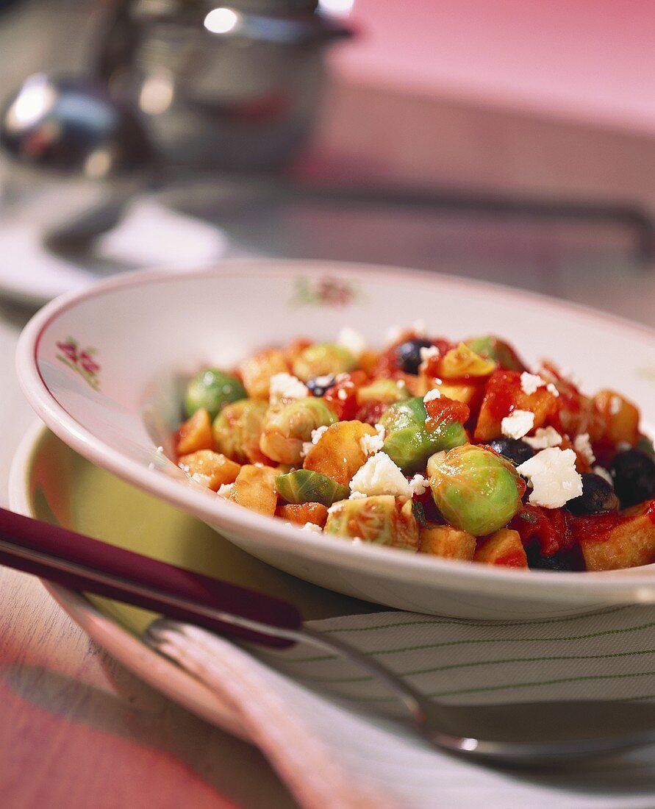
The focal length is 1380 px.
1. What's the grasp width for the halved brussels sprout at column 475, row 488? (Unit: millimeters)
24 millimeters
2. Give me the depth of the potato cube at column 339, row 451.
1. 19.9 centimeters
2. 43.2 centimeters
2
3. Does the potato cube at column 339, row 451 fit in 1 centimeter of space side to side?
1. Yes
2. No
2
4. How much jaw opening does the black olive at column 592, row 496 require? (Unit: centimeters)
1.6 centimeters
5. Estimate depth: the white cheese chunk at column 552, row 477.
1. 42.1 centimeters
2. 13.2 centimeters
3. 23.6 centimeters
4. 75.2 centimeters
1
